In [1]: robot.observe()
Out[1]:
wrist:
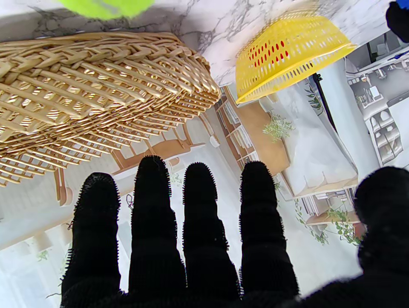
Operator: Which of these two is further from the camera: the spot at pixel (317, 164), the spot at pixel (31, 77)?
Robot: The spot at pixel (317, 164)
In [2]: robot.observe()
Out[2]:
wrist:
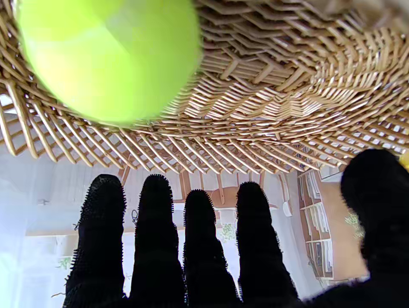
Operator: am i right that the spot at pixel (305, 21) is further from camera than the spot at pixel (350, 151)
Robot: No
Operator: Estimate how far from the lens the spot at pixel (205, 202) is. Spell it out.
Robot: Twelve centimetres
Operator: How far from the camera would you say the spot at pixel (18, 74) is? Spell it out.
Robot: Fourteen centimetres
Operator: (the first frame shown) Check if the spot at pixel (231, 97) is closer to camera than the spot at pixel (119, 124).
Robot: No
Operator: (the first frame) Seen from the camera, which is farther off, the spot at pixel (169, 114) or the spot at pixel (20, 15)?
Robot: The spot at pixel (169, 114)
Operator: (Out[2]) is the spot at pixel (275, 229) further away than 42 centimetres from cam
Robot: Yes
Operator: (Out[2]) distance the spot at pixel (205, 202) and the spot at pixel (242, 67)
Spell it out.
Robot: Ten centimetres
